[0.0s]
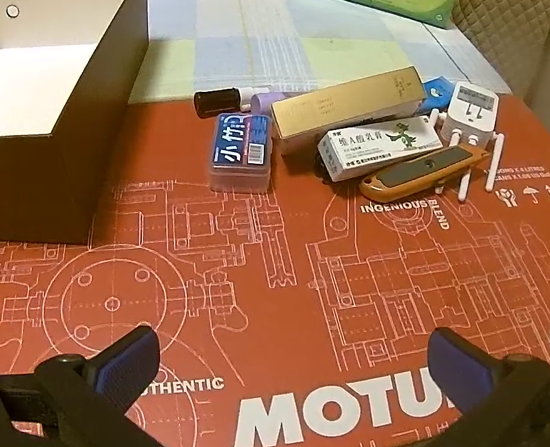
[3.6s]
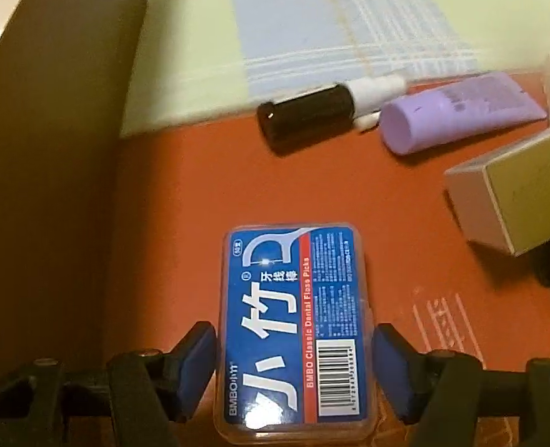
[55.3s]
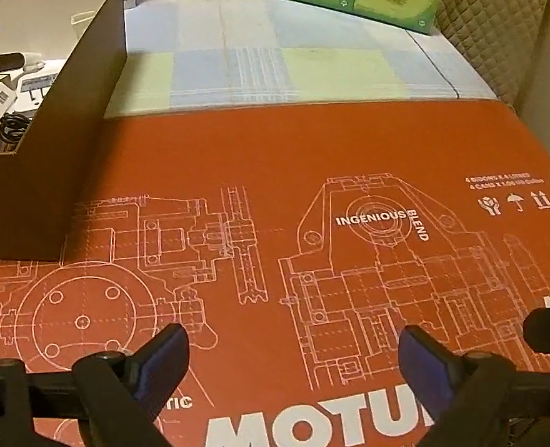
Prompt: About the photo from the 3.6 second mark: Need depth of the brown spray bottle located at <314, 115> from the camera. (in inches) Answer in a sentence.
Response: The brown spray bottle located at <314, 115> has a depth from the camera of 9.2 in.

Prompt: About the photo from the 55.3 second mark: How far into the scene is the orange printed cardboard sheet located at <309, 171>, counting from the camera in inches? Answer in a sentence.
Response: Seen from the camera, the orange printed cardboard sheet located at <309, 171> lies at a depth of 18.1 in.

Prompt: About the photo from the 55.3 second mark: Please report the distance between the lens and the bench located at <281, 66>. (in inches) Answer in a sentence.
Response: The camera depth at the bench located at <281, 66> is 23.2 in.

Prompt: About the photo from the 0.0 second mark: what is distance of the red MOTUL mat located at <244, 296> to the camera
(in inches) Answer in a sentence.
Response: The camera is separated from the red MOTUL mat located at <244, 296> by 14.0 in.

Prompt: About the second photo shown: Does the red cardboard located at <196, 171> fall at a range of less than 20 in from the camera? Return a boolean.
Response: True

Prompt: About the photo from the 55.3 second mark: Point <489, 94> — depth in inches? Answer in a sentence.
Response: The estimated depth of point <489, 94> from the camera is 23.2 in.

